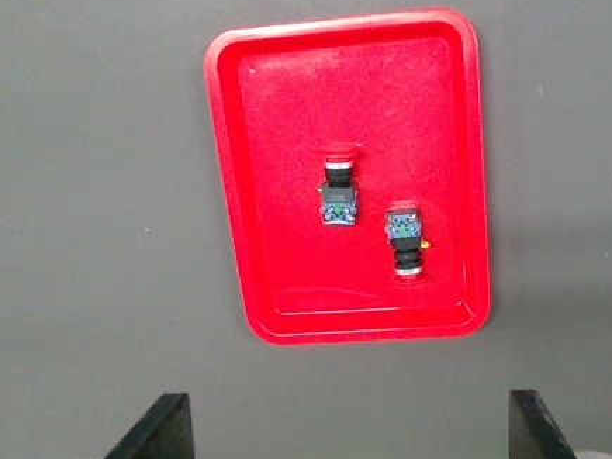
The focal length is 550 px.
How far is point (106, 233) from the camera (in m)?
0.615
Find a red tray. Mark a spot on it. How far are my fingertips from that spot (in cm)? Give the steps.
Where the fingertips would meet: pixel (352, 427), depth ≈ 16.4 cm
Red tray: pixel (387, 82), depth ≈ 54.8 cm
Ahead = object depth - fingertip depth = 54.8 - 16.4 = 38.4 cm
Right of the fingertips ≈ 1.1 cm
Down from the fingertips ≈ -20.2 cm
Straight-line distance = sqrt(ahead^2 + right^2 + down^2) = sqrt(38.4^2 + 1.1^2 + (-20.2)^2) = 43.4 cm
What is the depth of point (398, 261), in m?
0.568
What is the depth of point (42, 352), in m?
0.662
